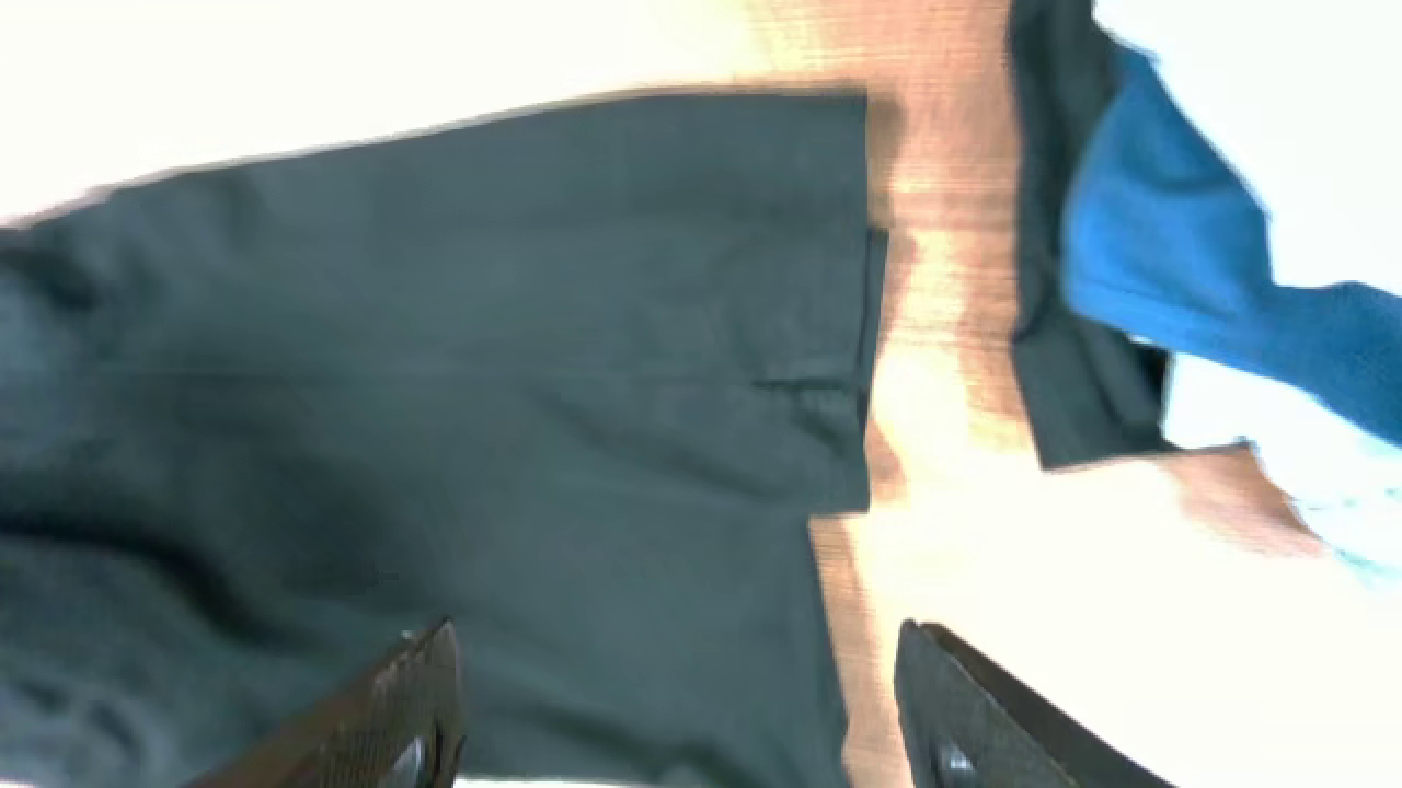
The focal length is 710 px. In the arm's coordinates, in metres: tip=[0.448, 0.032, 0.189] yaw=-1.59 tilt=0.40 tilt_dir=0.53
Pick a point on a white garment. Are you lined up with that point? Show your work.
White garment: pixel (1278, 68)
Spot straight below the gripper: (803, 437)
Error right in the picture ~ 0.107 m
Error up in the picture ~ 0.099 m
Picture right, in the arm's axes = (cos(yaw), sin(yaw)) = (cos(-1.59), sin(-1.59)) = (-0.019, -1.000)
Picture up, in the arm's axes = (-sin(yaw), cos(yaw)) = (1.000, -0.019)
Move = error right * picture right + error up * picture up = 0.107 * (-0.019, -1.000) + 0.099 * (1.000, -0.019) = (0.097, -0.109) m
New position = tip + move = (0.448, 0.032) + (0.097, -0.109) = (0.545, -0.077) m
Distance to move = sqrt(0.097**2 + (-0.109)**2) = 0.146 m
Lined up (within 0.02 m)? 0.146 >= 0.02, so no
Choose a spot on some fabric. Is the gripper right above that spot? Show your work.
Fabric: pixel (1166, 222)
Spot straight below the gripper: (803, 437)
Error right in the picture ~ 0.103 m
Error up in the picture ~ 0.073 m
Picture right, in the arm's axes = (cos(yaw), sin(yaw)) = (cos(-1.59), sin(-1.59)) = (-0.019, -1.000)
Picture up, in the arm's axes = (-sin(yaw), cos(yaw)) = (1.000, -0.019)
Move = error right * picture right + error up * picture up = 0.103 * (-0.019, -1.000) + 0.073 * (1.000, -0.019) = (0.071, -0.104) m
New position = tip + move = (0.448, 0.032) + (0.071, -0.104) = (0.519, -0.072) m
Distance to move = sqrt(0.071**2 + (-0.104)**2) = 0.126 m
Lined up (within 0.02 m)? 0.126 >= 0.02, so no
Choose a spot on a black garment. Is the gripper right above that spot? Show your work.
Black garment: pixel (445, 373)
Spot straight below the gripper: (803, 437)
Error right in the picture ~ -0.166 m
Error up in the picture ~ 0.023 m
Picture right, in the arm's axes = (cos(yaw), sin(yaw)) = (cos(-1.59), sin(-1.59)) = (-0.019, -1.000)
Picture up, in the arm's axes = (-sin(yaw), cos(yaw)) = (1.000, -0.019)
Move = error right * picture right + error up * picture up = -0.166 * (-0.019, -1.000) + 0.023 * (1.000, -0.019) = (0.026, 0.166) m
New position = tip + move = (0.448, 0.032) + (0.026, 0.166) = (0.474, 0.198) m
Distance to move = sqrt(0.026**2 + 0.166**2) = 0.168 m
Lined up (within 0.02 m)? 0.168 >= 0.02, so no
